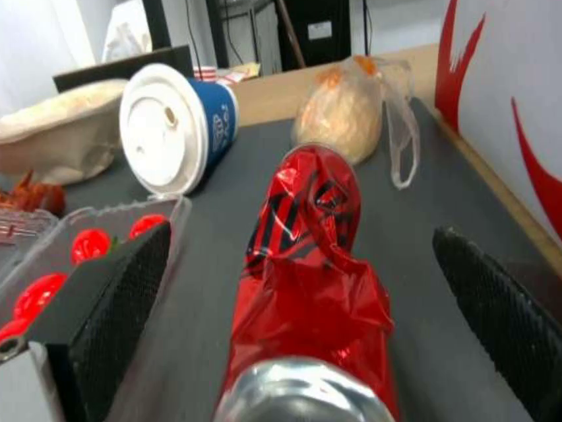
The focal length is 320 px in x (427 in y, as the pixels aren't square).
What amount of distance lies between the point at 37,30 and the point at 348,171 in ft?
2.321

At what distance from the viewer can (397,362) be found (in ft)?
0.472

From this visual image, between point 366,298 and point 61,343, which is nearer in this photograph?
point 61,343

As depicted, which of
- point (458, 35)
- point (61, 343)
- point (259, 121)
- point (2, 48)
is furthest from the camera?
point (2, 48)

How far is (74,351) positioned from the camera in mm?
65

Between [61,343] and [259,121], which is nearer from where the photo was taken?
[61,343]

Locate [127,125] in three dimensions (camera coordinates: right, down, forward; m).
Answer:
(-0.139, -0.058, 0.285)

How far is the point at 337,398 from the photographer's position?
8.1 cm

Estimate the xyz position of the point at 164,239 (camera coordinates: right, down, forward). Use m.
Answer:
(-0.042, 0.008, 0.113)

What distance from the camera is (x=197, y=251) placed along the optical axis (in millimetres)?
233

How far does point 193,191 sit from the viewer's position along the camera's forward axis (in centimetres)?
30.8

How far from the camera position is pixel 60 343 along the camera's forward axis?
6.4 cm

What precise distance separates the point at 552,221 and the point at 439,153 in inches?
4.68

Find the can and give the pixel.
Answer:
(305, 271)

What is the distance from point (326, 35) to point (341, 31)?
0.111 meters

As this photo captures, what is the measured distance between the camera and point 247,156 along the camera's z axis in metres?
0.347

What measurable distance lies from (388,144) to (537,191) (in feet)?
0.471

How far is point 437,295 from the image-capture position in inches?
6.54
